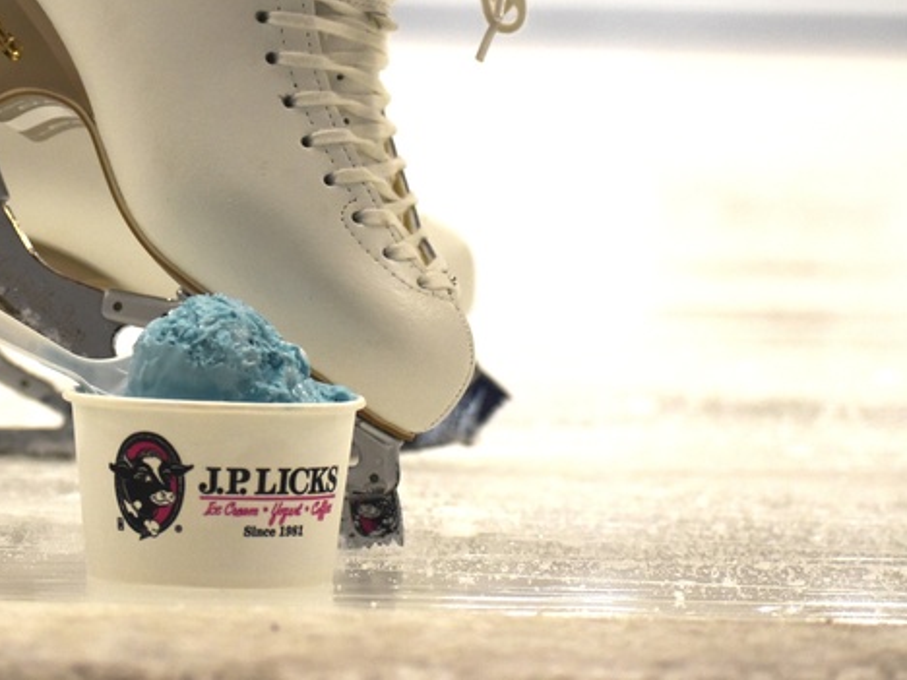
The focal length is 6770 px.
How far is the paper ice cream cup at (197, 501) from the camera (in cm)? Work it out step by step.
Opposite edges: (78, 487), (345, 496)
Physical size: about 8.2 cm
Size in pixels = sqrt((345 - 78)^2 + (496 - 487)^2) = 267 px
Distance from the camera = focal length * physical size / size in pixels = 6770 * 8.2 / 267 = 207.9 cm
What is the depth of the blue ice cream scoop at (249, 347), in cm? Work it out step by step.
Opposite edges: (125, 390), (356, 398)
Physical size: about 7.1 cm
Size in pixels = sqrt((356 - 125)^2 + (398 - 390)^2) = 231 px
Distance from the camera = focal length * physical size / size in pixels = 6770 * 7.1 / 231 = 208.1 cm
